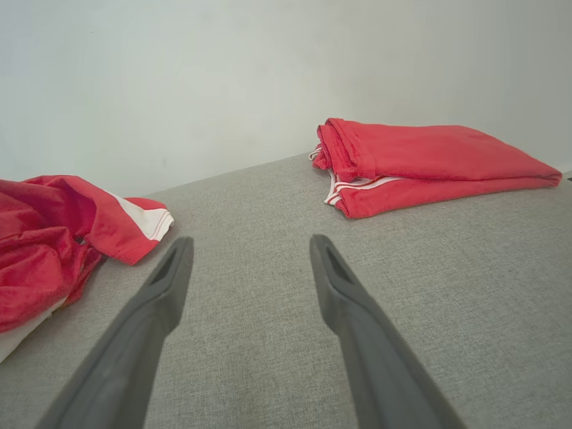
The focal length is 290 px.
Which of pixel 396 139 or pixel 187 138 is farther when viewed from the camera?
pixel 187 138

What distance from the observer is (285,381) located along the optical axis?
0.160 m

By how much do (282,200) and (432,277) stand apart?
0.551 ft

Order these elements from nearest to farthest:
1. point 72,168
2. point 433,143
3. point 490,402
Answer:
point 490,402
point 433,143
point 72,168

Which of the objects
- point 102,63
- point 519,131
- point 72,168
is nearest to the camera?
point 102,63

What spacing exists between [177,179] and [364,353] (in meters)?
0.597

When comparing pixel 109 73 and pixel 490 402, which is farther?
pixel 109 73

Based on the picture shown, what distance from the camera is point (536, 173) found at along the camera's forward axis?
11.10 inches

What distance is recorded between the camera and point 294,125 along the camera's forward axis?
59.6cm

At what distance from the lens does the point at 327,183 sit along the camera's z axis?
34.1 cm

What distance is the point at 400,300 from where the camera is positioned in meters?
0.194

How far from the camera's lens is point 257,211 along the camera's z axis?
1.023ft

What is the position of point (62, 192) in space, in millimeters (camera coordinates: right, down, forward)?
(-202, -21, 247)

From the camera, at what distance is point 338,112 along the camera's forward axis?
1.969ft

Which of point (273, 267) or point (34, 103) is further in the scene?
point (34, 103)

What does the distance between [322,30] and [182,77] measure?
258 millimetres

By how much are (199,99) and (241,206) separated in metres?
0.317

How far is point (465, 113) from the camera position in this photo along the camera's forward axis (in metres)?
0.645

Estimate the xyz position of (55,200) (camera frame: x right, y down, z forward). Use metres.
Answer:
(-0.205, -0.013, 0.240)

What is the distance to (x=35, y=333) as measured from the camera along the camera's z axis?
208mm

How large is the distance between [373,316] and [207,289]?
0.174 m

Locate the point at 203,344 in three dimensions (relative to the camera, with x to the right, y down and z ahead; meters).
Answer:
(-0.055, 0.086, 0.184)

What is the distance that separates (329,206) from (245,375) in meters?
0.179
